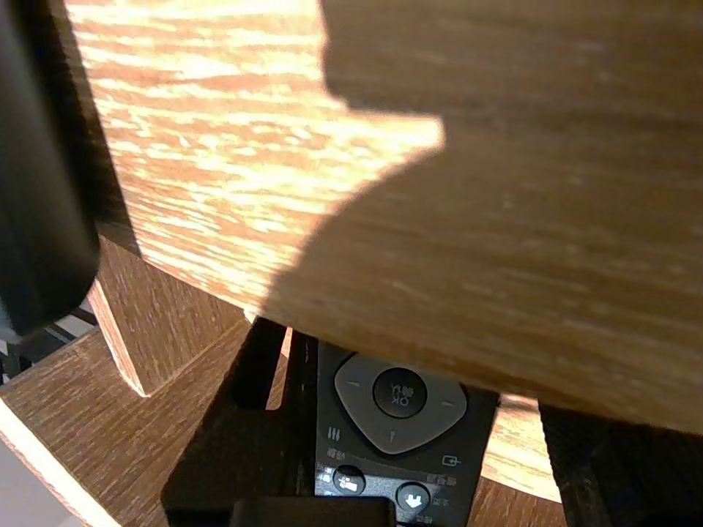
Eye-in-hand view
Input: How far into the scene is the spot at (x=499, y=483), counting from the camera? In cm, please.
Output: 21.3 cm
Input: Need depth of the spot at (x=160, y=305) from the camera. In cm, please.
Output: 20.1 cm
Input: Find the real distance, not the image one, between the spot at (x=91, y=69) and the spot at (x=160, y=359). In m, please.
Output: 0.167 m
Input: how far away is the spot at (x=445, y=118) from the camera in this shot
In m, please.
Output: 0.048 m
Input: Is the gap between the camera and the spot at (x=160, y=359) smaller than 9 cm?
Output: nope
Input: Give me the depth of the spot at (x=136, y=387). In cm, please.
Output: 20.7 cm
